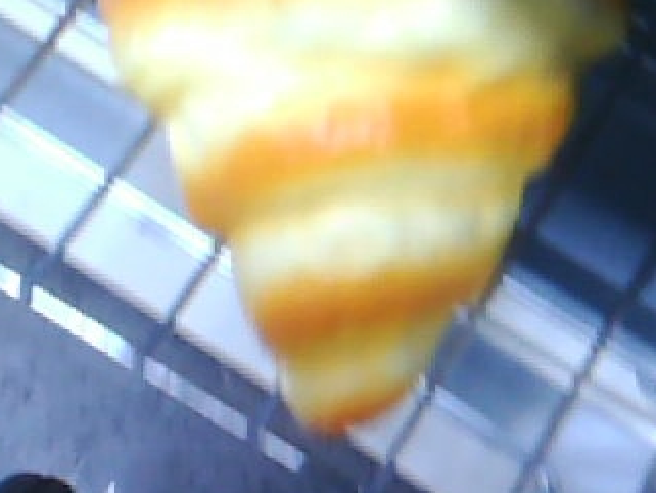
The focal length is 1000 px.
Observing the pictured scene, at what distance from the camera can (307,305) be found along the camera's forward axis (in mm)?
158

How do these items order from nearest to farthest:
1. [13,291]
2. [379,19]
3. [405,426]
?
1. [379,19]
2. [405,426]
3. [13,291]

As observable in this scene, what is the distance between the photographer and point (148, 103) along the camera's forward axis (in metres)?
0.16

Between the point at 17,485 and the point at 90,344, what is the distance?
136mm

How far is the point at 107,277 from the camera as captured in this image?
21.0 cm

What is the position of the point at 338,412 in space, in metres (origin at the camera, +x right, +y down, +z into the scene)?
(0.002, 0.028, 0.168)

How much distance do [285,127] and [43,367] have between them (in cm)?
11.9

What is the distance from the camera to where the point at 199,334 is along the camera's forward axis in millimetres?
212

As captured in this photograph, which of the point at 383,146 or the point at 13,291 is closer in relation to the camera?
the point at 383,146

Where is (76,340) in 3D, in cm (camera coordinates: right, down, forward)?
(-6.0, 2.3, 24.2)

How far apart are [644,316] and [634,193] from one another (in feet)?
0.10

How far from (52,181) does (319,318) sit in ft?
0.27

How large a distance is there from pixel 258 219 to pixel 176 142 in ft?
0.06

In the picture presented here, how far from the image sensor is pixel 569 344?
0.727ft

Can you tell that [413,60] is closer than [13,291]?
Yes

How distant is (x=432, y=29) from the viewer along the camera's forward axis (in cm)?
14.6

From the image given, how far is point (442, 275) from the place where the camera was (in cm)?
15.8

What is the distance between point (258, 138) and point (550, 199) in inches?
4.23

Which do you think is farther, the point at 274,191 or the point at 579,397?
the point at 579,397

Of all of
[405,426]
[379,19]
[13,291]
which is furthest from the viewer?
[13,291]

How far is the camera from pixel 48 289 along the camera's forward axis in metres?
0.24

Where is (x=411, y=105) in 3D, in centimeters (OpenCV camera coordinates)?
(1.2, -2.1, 14.9)

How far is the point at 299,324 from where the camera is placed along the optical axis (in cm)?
16.1
